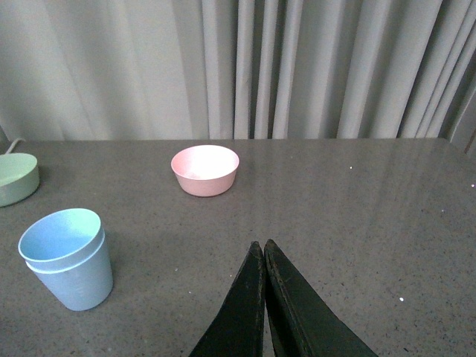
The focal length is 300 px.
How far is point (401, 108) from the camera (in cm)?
64.8
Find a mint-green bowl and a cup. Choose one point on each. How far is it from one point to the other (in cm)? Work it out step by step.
Mint-green bowl: pixel (18, 167), depth ≈ 54.5 cm
Cup: pixel (63, 247), depth ≈ 33.5 cm
Difference across the image ≈ 23.2 cm
Depth difference = 54.5 − 33.5 = 21.0 cm
Total distance = √(difference across the image² + depth difference²) = √(23.2² + 21.0²) = 31.3 cm
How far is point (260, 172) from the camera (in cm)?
57.0
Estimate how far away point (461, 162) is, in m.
0.608
